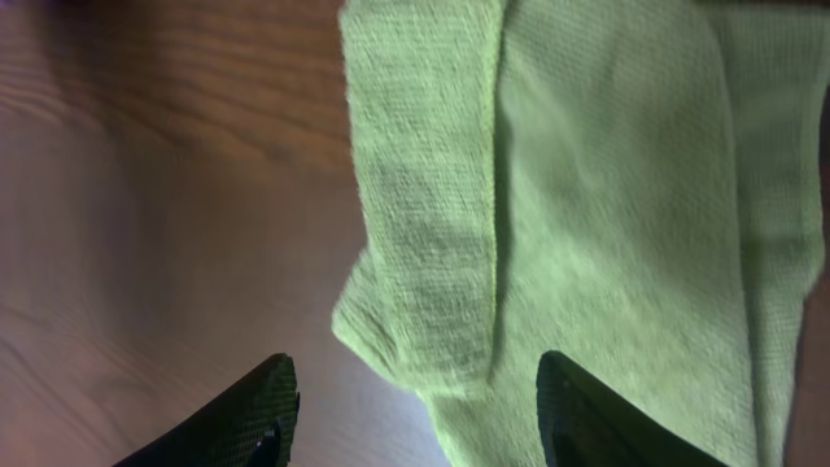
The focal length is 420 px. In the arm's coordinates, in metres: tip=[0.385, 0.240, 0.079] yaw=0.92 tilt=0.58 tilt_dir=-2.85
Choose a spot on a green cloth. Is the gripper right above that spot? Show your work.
Green cloth: at (586, 131)
Where the gripper would land: (511, 298)
Gap right in the picture ≈ 0.025 m
Gap up in the picture ≈ 0.066 m
Picture right, in the arm's axes = (cos(yaw), sin(yaw)) = (cos(0.92), sin(0.92)) = (0.606, 0.796)
Picture up, in the arm's axes = (-sin(yaw), cos(yaw)) = (-0.796, 0.606)
Move = gap right × picture right + gap up × picture up = 0.025 × (0.606, 0.796) + 0.066 × (-0.796, 0.606) = (-0.037, 0.060) m
Goal = tip + move = (0.385, 0.240) + (-0.037, 0.060) = (0.348, 0.300) m
Length of the move = √((-0.037)² + 0.060²) = 0.070 m
Lined up (within 0.02 m)? 0.070 ≥ 0.02, so no
